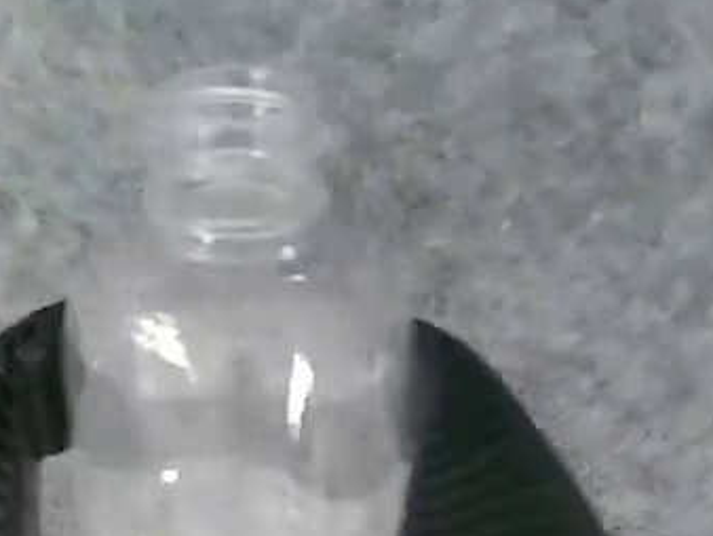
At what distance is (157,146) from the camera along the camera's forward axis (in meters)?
0.119

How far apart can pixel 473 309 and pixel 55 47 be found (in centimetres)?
6.7

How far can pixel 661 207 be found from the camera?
12.9cm

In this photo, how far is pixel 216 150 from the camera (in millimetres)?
115

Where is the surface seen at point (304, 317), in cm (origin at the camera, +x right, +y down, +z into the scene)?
(-0.7, 0.6, 12.4)

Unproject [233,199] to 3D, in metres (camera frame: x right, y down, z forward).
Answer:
(-0.015, -0.008, 0.116)

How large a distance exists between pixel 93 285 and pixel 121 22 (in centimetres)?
3.7

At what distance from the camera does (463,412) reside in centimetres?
11.3

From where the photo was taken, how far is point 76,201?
0.416ft

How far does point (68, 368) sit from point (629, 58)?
0.259ft

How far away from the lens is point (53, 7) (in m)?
0.113

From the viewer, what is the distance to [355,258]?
4.92 inches

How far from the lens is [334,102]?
120 millimetres

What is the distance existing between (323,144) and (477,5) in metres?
0.025

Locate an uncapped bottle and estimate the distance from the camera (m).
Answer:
(233, 195), 0.116 m
